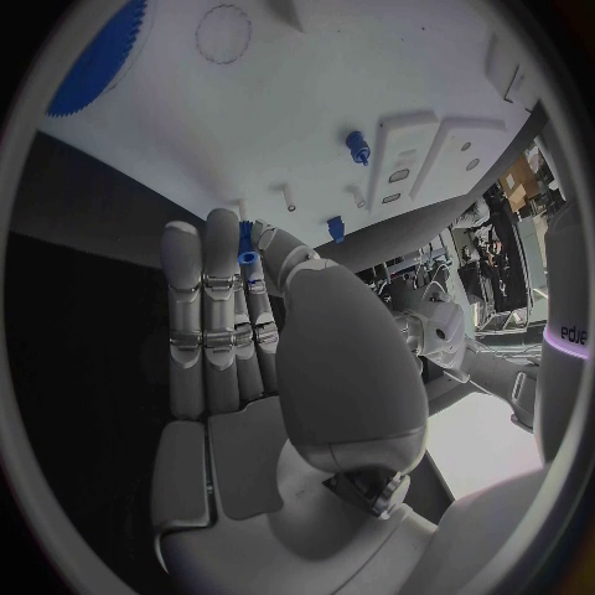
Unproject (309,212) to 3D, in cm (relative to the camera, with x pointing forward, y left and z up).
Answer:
(17.7, -1.8, 7.6)

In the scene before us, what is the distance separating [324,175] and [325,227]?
0.090 meters

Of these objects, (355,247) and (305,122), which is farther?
(355,247)

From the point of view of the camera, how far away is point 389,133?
0.282 feet

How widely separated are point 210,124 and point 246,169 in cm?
3.9

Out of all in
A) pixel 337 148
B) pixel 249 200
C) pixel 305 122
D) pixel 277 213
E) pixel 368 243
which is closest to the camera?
pixel 305 122

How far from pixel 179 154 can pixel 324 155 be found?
0.101 meters

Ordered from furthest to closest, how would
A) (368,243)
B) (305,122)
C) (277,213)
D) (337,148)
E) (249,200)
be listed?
1. (368,243)
2. (277,213)
3. (249,200)
4. (337,148)
5. (305,122)

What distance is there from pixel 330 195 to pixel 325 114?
81 millimetres

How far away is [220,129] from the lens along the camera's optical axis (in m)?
0.070

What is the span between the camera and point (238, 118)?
68 mm

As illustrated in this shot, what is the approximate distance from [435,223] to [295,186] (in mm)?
402

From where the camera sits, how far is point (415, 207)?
212mm

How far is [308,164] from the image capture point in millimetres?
114

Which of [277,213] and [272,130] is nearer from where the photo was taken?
[272,130]

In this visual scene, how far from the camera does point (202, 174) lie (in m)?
0.091

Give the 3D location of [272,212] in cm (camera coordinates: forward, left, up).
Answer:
(15.8, 2.1, 6.8)

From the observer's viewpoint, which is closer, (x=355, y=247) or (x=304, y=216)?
(x=304, y=216)

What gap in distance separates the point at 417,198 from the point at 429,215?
0.139m

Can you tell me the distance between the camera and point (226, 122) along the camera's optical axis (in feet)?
0.222

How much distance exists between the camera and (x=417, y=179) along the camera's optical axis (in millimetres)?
144

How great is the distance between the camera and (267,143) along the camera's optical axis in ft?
0.291

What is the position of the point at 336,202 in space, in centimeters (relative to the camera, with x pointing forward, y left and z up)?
(17.1, -4.9, 8.5)
